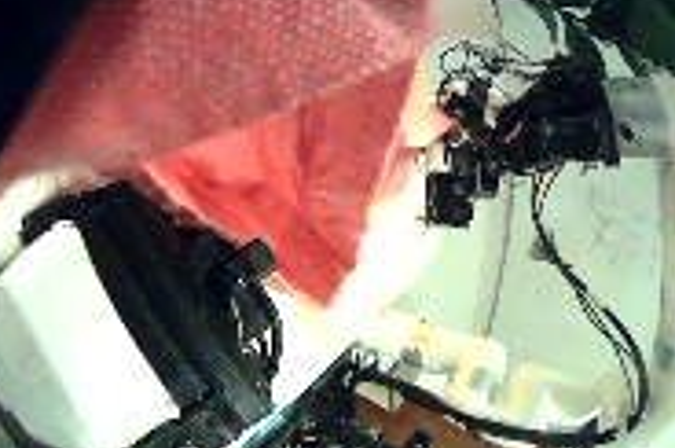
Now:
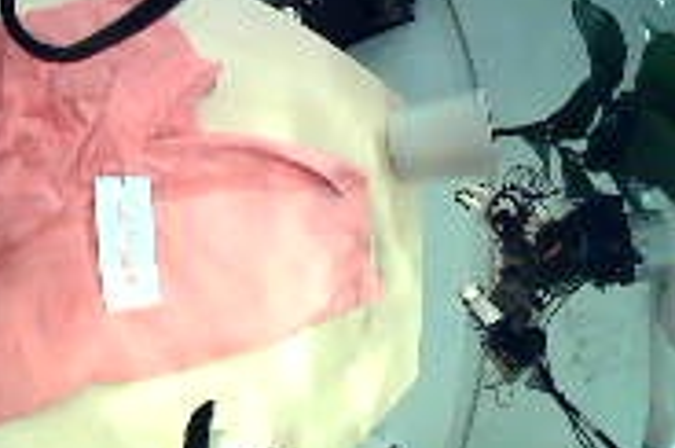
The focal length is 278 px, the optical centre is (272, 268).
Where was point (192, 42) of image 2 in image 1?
out of view
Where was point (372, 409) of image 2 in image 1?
[396, 272]
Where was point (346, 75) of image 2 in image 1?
out of view
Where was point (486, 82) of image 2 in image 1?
out of view
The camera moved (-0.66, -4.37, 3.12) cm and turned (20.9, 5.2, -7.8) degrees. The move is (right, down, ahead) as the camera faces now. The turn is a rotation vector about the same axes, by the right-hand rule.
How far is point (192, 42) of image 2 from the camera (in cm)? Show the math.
Same point in image 1: out of view, so can't triangulate
Estimated depth ≈ 22.7 cm
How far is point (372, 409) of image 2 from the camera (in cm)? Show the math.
Same point in image 1: (396, 272)
Lens distortion: too large to triangulate
Estimated depth ≈ 53.0 cm
